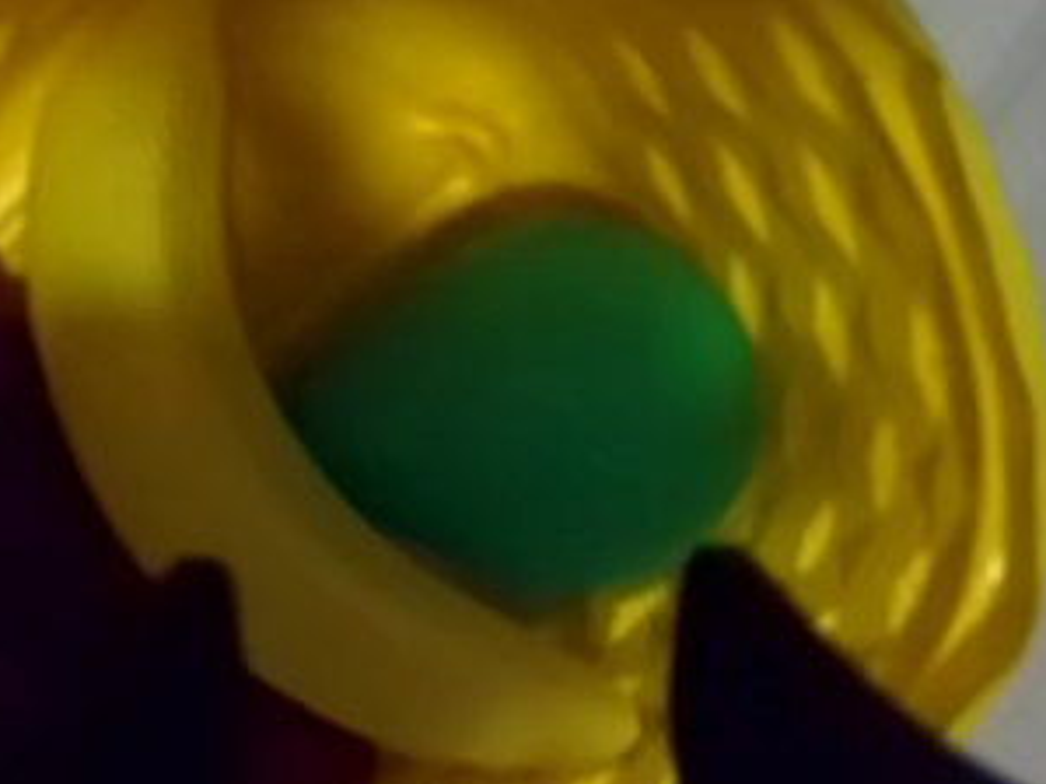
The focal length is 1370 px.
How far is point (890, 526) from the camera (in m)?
0.198
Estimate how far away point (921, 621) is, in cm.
19.2
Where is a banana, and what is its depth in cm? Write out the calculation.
Position in the image: (369, 638)
Edges: (66, 72), (455, 761)
Size in pixels = sqrt((455 - 66)**2 + (761 - 72)**2) = 791 px
Physical size ~ 12.0 cm
Distance from the camera = focal length * physical size / size in pixels = 1370 * 12.0 / 791 = 20.8 cm
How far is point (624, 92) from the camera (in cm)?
20.9
